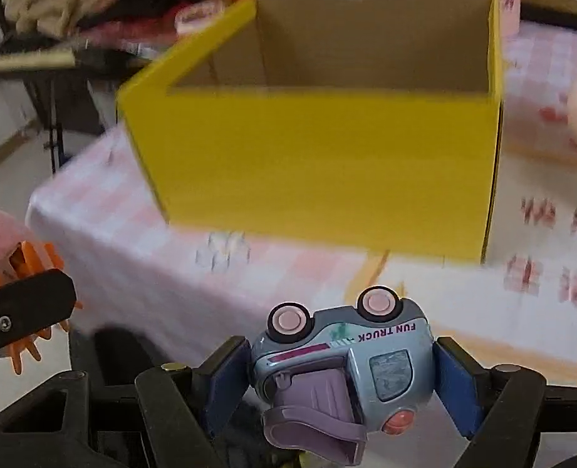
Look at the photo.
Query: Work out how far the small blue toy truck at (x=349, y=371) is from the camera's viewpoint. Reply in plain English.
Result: The camera is separated from the small blue toy truck at (x=349, y=371) by 118 millimeters.
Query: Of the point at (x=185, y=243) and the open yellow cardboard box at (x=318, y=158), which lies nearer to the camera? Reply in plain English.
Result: In this photo, of the point at (x=185, y=243) and the open yellow cardboard box at (x=318, y=158), the one closer to the camera is the open yellow cardboard box at (x=318, y=158).
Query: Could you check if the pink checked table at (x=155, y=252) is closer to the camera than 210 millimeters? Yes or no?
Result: no
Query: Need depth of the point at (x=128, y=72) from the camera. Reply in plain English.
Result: The point at (x=128, y=72) lies at roughly 657 millimeters from the camera.
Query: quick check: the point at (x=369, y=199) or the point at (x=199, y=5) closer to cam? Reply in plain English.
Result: Between the point at (x=369, y=199) and the point at (x=199, y=5), the lens is nearest to the point at (x=369, y=199).
